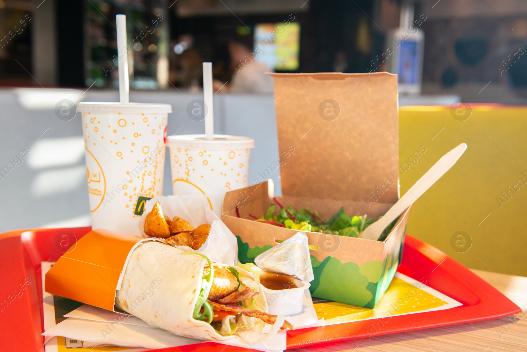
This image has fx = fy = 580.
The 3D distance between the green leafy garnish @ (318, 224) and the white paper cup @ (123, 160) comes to 21 cm.
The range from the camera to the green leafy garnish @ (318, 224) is 60 cm.
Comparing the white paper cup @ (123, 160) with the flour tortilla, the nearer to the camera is the flour tortilla.
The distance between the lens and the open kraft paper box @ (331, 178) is 63 cm.
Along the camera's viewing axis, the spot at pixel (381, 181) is 60 cm out.
